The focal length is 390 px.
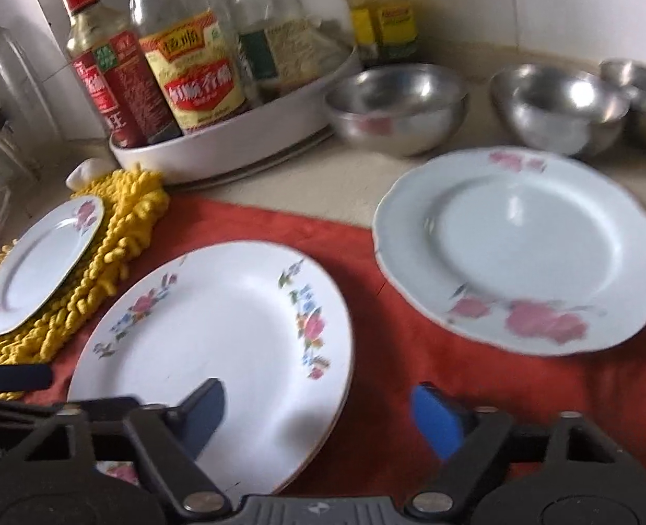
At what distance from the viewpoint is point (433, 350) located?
176mm

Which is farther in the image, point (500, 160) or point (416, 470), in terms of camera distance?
point (500, 160)

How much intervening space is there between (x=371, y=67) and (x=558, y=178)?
253 millimetres

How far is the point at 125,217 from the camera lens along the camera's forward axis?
0.972ft

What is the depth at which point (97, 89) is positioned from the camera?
11.28 inches

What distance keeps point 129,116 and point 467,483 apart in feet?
1.221

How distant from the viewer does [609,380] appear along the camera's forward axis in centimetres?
13.8

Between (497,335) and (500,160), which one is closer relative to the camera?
(497,335)

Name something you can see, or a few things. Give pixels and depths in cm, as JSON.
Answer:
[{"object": "large white floral plate", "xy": [220, 346], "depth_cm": 20.6}, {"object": "pale blue plate", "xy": [42, 262], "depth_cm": 31.8}]

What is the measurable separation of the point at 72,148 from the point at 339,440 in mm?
587

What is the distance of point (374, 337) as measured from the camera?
0.190 m

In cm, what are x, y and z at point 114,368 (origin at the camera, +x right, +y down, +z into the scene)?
(-12.9, 6.3, 20.8)

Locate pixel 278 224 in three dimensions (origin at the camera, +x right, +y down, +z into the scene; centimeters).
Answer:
(-3.2, -2.7, 27.6)

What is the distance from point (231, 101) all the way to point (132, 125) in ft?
0.342

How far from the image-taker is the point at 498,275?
19.0 cm

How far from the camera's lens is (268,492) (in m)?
0.132

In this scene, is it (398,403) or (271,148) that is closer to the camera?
(398,403)

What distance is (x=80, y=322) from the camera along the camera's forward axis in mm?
253
